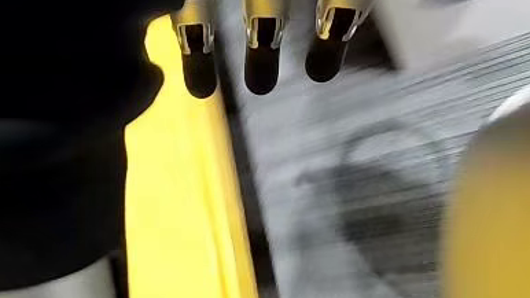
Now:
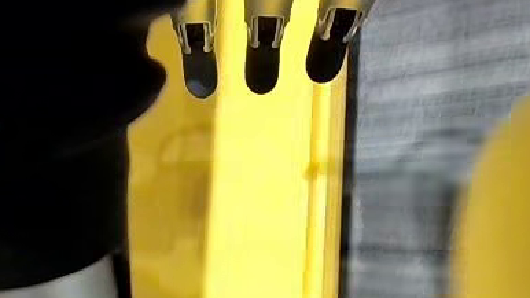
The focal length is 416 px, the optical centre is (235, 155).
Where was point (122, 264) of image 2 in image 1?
on the gripper
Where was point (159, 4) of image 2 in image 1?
on the gripper
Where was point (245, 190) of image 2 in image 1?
out of view
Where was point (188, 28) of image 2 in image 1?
on the gripper
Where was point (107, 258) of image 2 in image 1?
on the gripper
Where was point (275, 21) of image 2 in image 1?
on the gripper
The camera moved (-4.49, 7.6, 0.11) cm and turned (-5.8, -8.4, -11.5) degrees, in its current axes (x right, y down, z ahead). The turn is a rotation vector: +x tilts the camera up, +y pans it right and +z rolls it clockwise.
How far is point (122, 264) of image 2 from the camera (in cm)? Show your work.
Same point in image 1: it moves with the camera, so can't triangulate
Estimated depth ≈ 7.7 cm
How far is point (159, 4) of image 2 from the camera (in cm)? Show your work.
Same point in image 1: it moves with the camera, so can't triangulate
Estimated depth ≈ 5.8 cm
